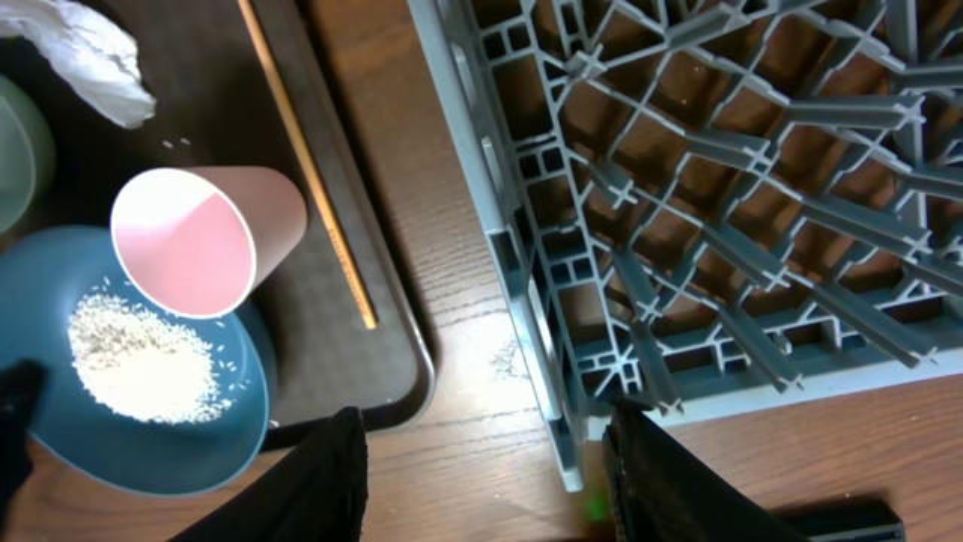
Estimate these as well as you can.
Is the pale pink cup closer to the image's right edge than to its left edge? no
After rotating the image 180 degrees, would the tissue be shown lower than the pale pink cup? yes
